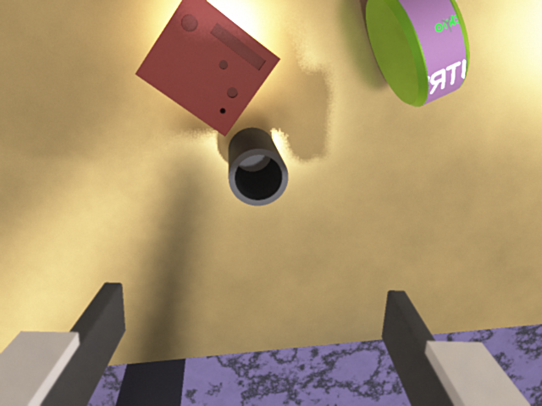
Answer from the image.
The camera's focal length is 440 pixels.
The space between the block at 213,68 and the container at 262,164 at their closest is 0.9 cm.
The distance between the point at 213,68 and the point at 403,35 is 12.6 cm.
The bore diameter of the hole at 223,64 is 0.6 cm.
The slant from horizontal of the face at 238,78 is 0 deg.
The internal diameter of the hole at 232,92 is 0.8 cm.
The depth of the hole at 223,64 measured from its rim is 0.4 cm.
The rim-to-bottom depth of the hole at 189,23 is 0.4 cm.
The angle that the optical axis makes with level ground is 67 deg.
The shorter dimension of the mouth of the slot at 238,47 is 0.8 cm.
